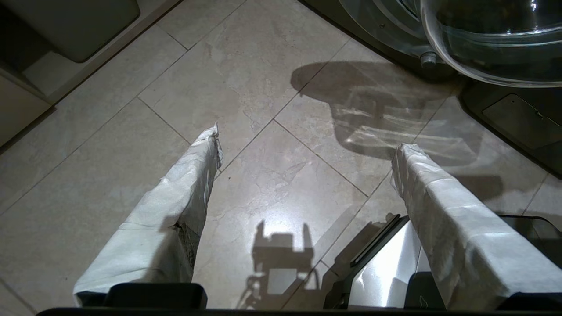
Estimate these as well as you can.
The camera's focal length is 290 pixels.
Question: How far is the surface at [134, 128] from me, looking through this camera?
Answer: 31.9 in, roughly.

Question: What is the depth value of the surface at [265, 288]?
Answer: Somewhere near 28.0 in.

Question: Of the two, the surface at [411, 242] and the surface at [46, 238], which one is farther back?
Answer: It would be the surface at [46, 238].

Question: Is the surface at [265, 48] less than 60 in out from the lens?
Answer: Yes.

Question: Distance, the surface at [46, 238] to the surface at [265, 48]?
Answer: roughly 31.7 in

Question: Is the surface at [34, 256] more distant from the camera than 70 in?
Answer: No.

Question: i need the depth for the surface at [232, 226]
Answer: Approximately 29.4 in.

